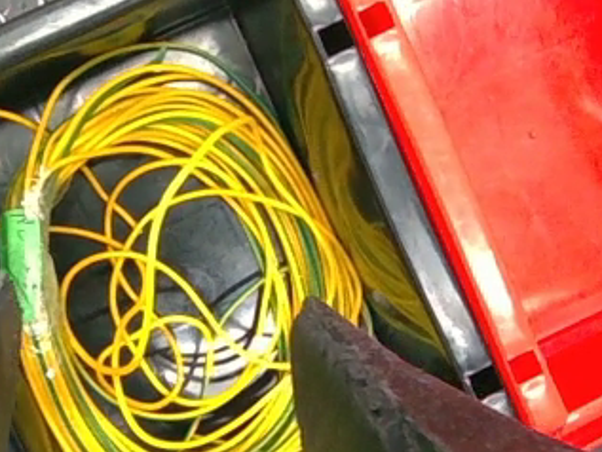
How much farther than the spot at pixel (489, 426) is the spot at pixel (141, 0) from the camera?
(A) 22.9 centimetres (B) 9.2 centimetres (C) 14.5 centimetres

B

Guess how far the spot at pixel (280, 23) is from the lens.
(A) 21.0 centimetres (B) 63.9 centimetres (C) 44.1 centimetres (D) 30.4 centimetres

A

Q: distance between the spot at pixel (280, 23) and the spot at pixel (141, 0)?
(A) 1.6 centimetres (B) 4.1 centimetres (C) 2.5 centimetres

B

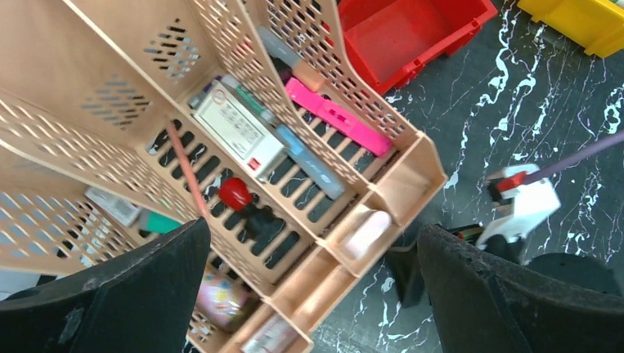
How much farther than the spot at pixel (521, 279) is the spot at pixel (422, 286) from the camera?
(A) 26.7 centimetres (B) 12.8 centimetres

A

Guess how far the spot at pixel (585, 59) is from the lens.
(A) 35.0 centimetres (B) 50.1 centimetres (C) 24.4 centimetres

B

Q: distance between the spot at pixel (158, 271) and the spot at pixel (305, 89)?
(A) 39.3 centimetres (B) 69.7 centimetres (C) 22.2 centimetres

A

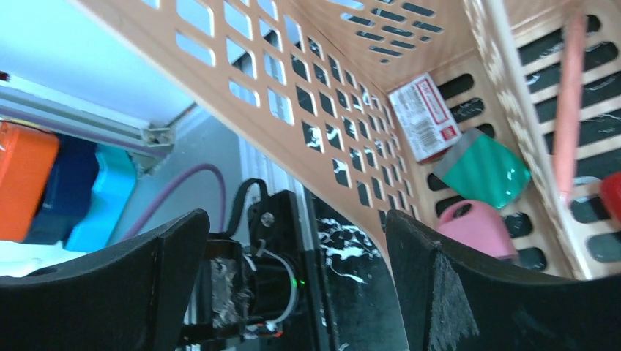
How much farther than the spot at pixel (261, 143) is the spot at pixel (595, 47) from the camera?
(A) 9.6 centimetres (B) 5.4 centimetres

A

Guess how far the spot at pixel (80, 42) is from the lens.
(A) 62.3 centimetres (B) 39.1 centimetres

B

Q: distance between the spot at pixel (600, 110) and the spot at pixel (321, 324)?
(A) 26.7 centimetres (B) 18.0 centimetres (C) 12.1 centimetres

A

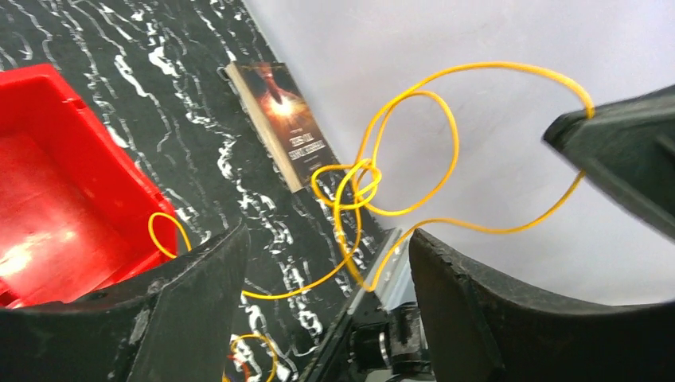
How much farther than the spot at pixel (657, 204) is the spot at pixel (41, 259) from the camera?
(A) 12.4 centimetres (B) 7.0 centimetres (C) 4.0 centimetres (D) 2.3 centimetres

A

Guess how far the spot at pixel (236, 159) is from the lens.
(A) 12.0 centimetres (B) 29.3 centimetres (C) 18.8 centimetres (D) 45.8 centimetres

D

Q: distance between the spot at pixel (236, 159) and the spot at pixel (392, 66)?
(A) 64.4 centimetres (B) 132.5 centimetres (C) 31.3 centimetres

C

